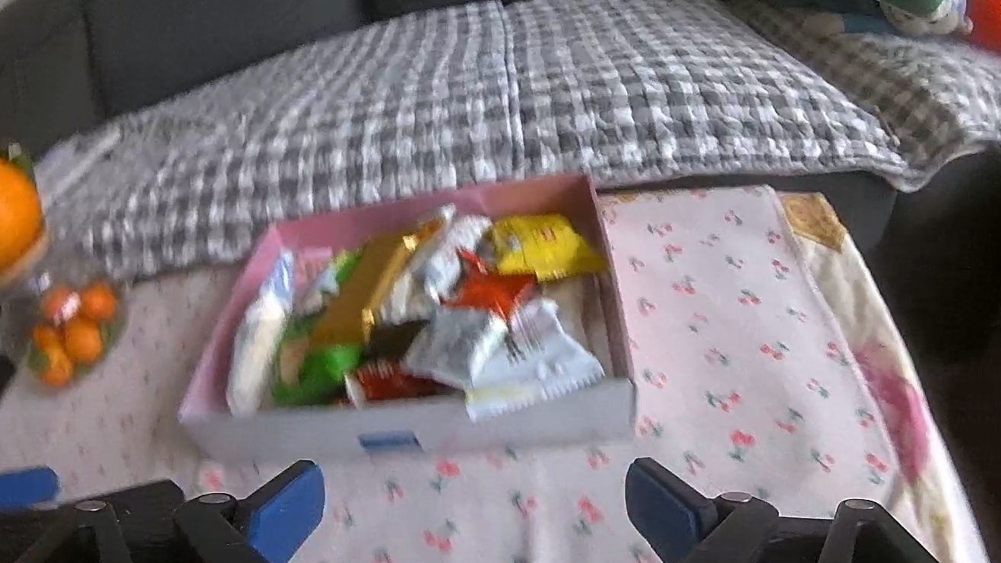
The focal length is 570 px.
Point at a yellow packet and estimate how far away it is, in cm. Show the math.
Position in the image: (544, 246)
Edge pixels: (495, 253), (584, 240)
Span in the image = sqrt((584 - 495)^2 + (253 - 240)^2) = 90 px
True span ≈ 5.6 cm
Depth = focal length * true span / span in the image = 570 * 5.6 / 90 = 35.5 cm
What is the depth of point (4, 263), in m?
0.36
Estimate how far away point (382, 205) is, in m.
0.41
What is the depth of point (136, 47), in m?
0.82
